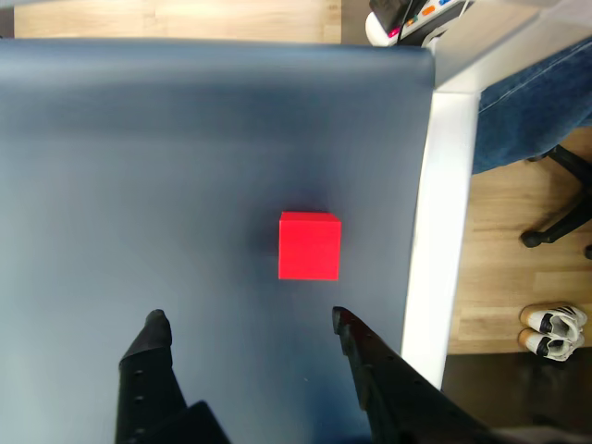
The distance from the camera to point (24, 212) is 0.189 metres.
